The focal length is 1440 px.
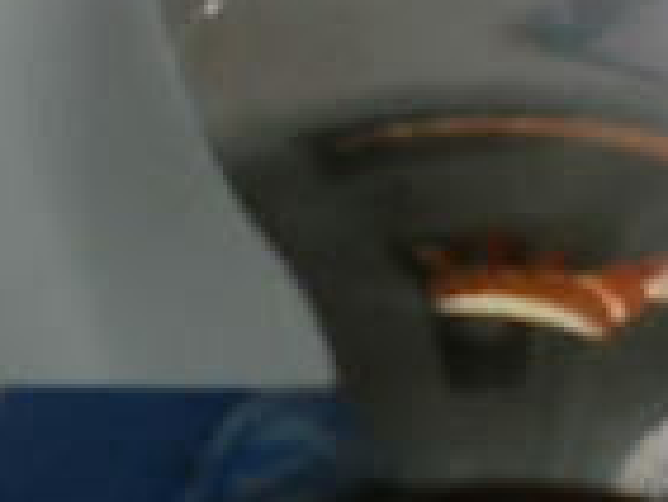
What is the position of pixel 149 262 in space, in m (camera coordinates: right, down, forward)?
(-0.020, 0.001, 0.160)

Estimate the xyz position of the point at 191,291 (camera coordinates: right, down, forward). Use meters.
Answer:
(-0.016, 0.004, 0.159)

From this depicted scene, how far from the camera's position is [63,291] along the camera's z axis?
16.0 centimetres

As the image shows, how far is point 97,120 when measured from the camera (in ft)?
0.537

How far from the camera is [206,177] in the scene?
0.528ft

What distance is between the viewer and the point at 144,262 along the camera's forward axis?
160 millimetres

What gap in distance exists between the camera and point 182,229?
0.525ft

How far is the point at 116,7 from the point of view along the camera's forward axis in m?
0.166

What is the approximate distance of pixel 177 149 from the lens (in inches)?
6.37

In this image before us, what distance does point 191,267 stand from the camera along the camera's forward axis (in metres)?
0.159
